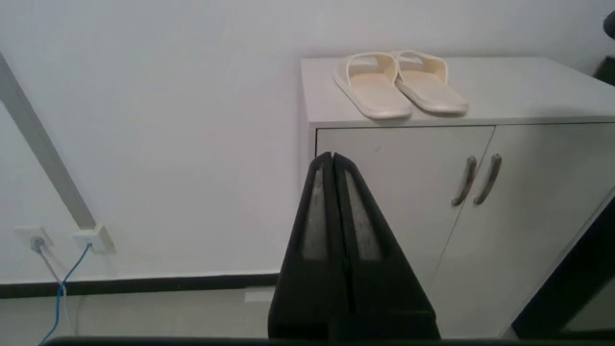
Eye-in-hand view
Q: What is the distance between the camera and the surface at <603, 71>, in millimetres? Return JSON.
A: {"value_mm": 598}
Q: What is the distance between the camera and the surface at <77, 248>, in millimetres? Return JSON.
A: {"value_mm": 747}
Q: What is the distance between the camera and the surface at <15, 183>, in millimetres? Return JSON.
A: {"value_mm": 632}
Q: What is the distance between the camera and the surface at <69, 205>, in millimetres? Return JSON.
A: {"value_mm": 658}
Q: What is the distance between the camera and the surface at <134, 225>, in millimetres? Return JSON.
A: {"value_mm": 723}
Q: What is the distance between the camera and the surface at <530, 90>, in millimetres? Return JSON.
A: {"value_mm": 450}
